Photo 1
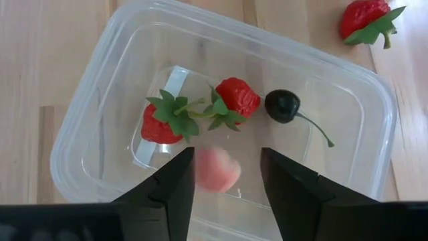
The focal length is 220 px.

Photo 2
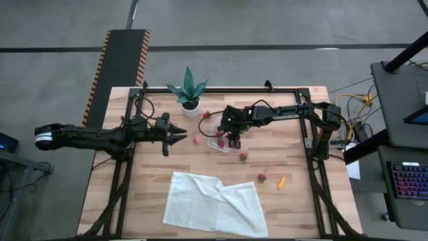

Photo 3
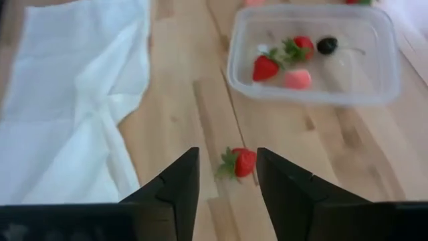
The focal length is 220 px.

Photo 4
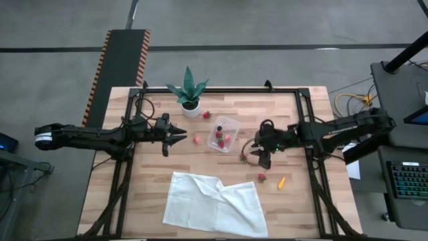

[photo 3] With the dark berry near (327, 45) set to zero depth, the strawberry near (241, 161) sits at -4cm.
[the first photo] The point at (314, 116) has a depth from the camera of 17cm.
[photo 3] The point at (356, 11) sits 25cm from the camera.
